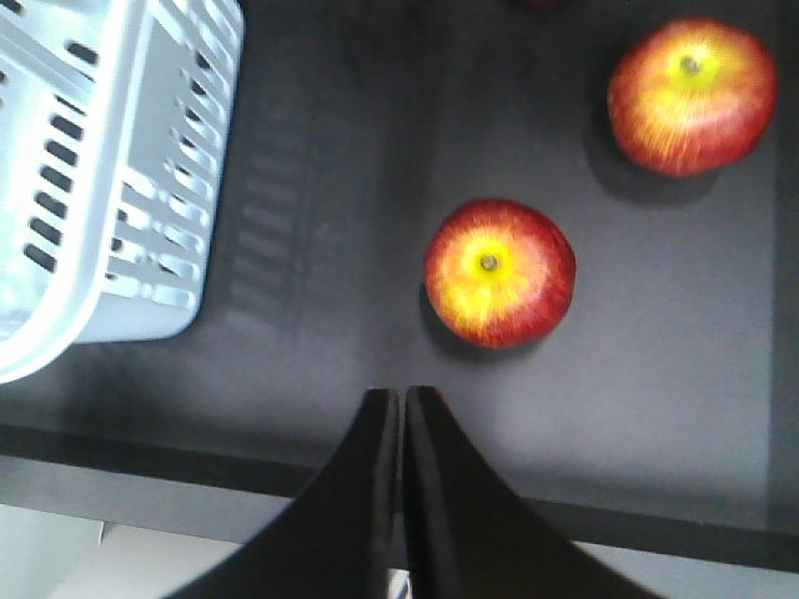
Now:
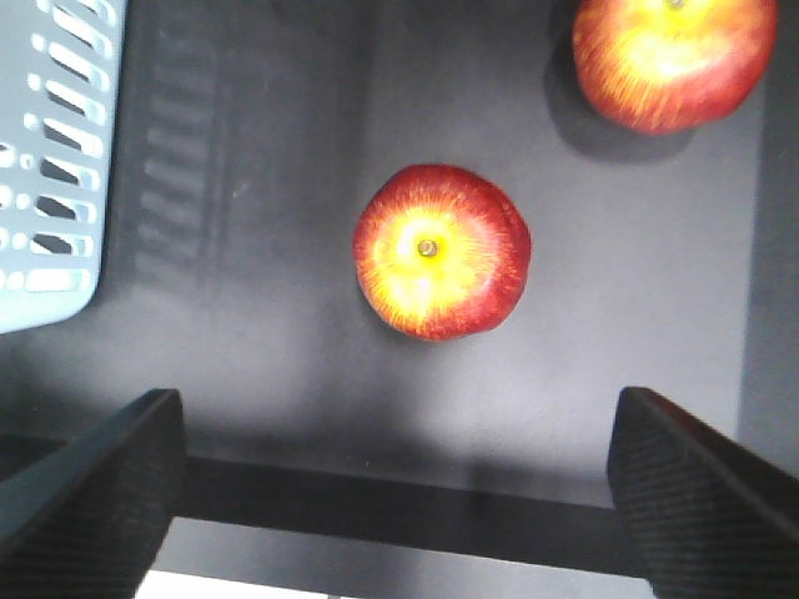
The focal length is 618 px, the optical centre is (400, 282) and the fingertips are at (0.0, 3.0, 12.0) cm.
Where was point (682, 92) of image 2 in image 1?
[700, 138]
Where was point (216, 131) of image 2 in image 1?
[304, 182]
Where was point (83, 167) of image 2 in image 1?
[197, 207]
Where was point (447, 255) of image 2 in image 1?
[505, 268]
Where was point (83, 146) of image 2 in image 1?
[199, 190]
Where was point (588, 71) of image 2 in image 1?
[621, 124]
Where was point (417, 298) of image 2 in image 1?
[479, 305]
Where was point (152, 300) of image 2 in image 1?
[243, 322]
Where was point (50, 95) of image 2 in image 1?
[181, 147]
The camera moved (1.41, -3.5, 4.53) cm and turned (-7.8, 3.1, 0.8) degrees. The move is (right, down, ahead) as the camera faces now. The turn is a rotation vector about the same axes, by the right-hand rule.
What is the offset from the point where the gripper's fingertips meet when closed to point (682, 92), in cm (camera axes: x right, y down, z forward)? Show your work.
Match in image 1: (700, 138)
Lens distortion: small
Without the rotation = (700, 138) rotated by (7.8, -3.1, -0.8) degrees = (669, 47)
Parallax in y = 47 - 92 = -45 px
Pixels from centre = 47 - 282 = -235 px
Depth = (focal length × move down - pixels from centre × move ahead) / parallax = (618 × (-3.5) - (-235) × 4.53) / (-45) = (-2163 - (-1064.55)) / (-45) = -1098.45 / (-45) = 24.4 cm
Right of the camera ≈ 11.0 cm
Down from the camera ≈ -7.4 cm
From the fingertips = (right, down, depth) - fingertips = (11.0, -7.4, 24.4) - (0.0, 3.0, 12.0) = (11.0, -10.4, 12.4) cm
Between the fingers? no
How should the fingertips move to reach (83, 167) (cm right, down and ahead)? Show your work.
Match in image 1: (197, 207)
Lens distortion: small
Without the rotation = (197, 207) rotated by (7.8, -3.1, -0.8) degrees = (152, 120)
Parallax in x = 152 - 83 = 69 px
Pixels from centre = 152 - 400 = -248 px
Depth = (focal length × move right - pixels from centre × move ahead) / parallax = (618 × 1.41 - (-248) × 4.53) / 69 = (871.38 - (-1123.44)) / 69 = 1994.82 / 69 = 28.9 cm
Right of the camera = (x - centre x) × depth / focal length = (83 - 400) × 28.9 / 618 = -14.8 cm
Down from the camera = (y - centre y) × depth / focal length = (167 - 282) × 28.9 / 618 = -5.4 cm
From the fingertips = (right, down, depth) - fingertips = (-14.8, -5.4, 28.9) - (0.0, 3.0, 12.0) = (-14.8, -8.4, 16.9) cm
Between the fingers? no
